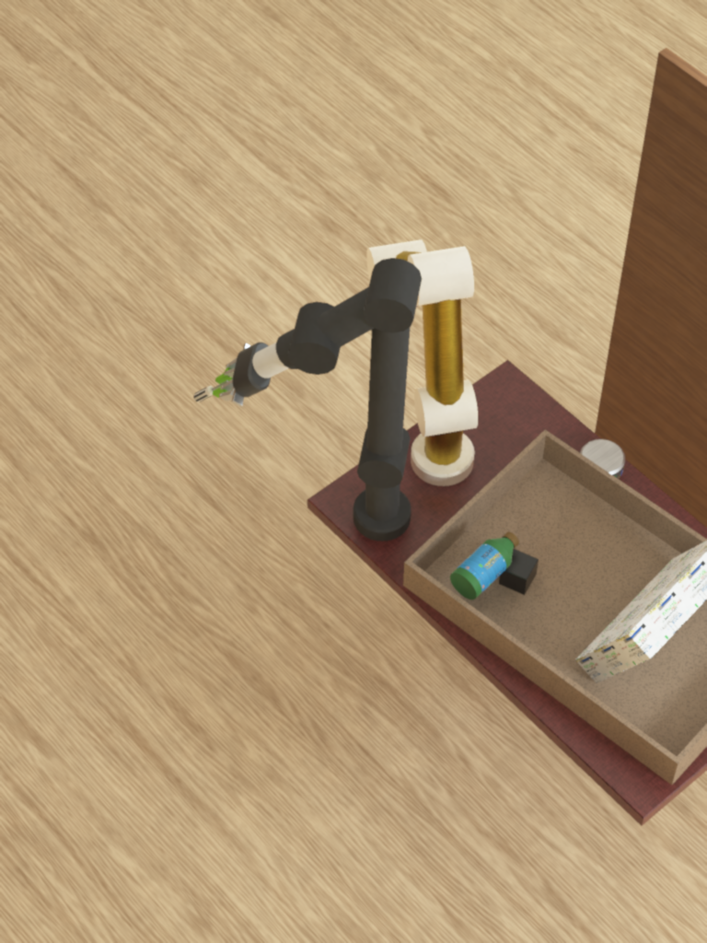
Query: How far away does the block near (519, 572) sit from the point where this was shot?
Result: 360cm.
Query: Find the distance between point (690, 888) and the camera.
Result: 405cm.
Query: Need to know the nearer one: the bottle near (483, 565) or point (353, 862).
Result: The bottle near (483, 565).
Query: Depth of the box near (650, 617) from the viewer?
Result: 337cm.
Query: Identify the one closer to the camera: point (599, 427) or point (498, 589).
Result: Point (498, 589).
